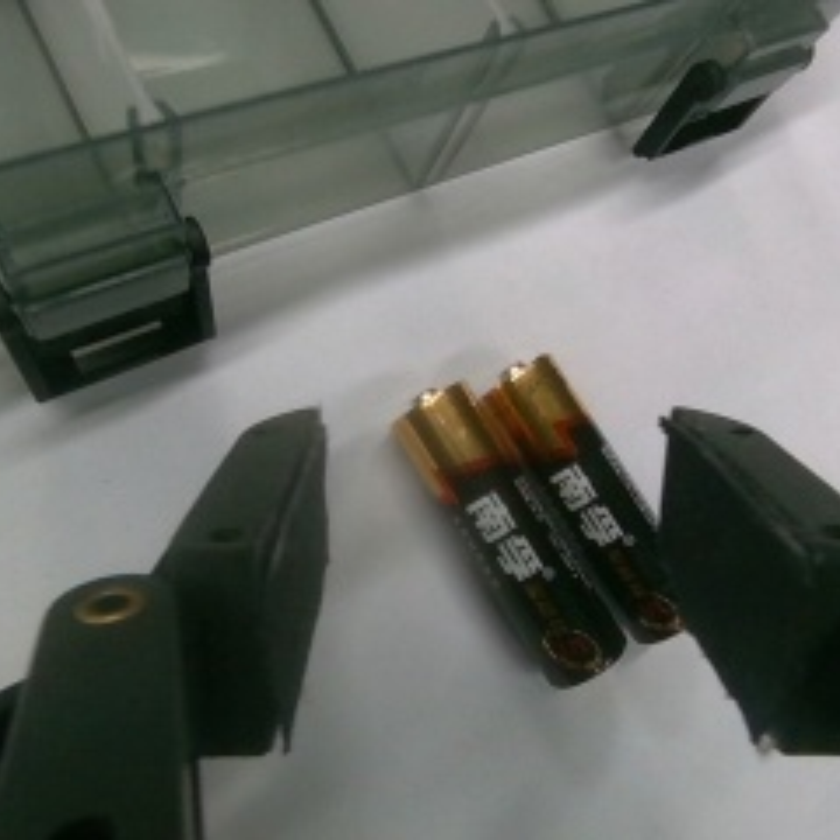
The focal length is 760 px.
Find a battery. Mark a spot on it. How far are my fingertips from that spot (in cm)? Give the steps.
Where the fingertips would meet: pixel (485, 470), depth: about 11.4 cm
Battery: pixel (453, 439), depth: about 11.8 cm
Ahead = object depth - fingertip depth = 11.8 - 11.4 = 0.4 cm
Right of the fingertips: about -0.5 cm
Down from the fingertips: about -0.5 cm
Straight-line distance = sqrt(ahead^2 + right^2 + down^2) = sqrt(0.4^2 + (-0.5)^2 + (-0.5)^2) = 0.8 cm
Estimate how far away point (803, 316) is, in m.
0.16
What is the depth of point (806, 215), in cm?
16.8
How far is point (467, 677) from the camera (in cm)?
12.1
